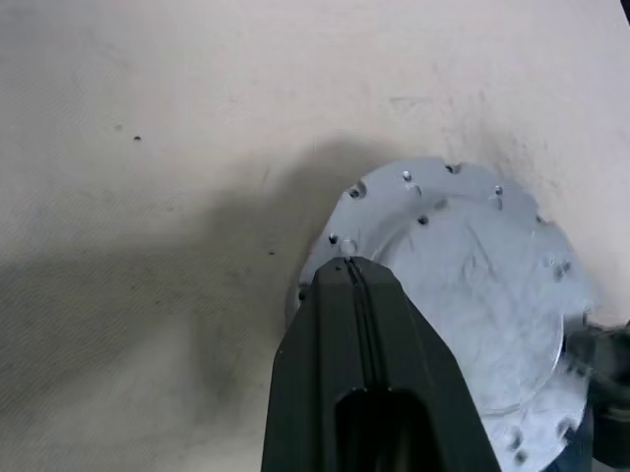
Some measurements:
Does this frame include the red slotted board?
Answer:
No.
